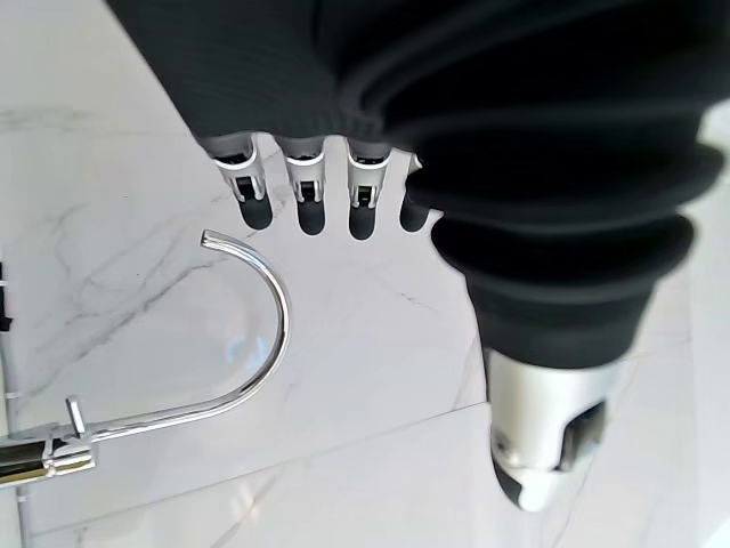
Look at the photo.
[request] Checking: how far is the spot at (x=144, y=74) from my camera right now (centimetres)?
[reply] approx. 45.0 centimetres
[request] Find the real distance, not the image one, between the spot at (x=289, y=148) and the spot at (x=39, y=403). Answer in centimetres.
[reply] approx. 47.9 centimetres
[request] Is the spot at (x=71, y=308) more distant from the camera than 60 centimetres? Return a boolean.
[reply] false
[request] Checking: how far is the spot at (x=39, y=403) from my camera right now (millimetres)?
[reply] approx. 397 millimetres
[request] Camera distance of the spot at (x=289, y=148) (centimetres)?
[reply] approx. 10.4 centimetres
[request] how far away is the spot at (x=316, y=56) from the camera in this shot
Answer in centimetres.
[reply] approx. 5.7 centimetres
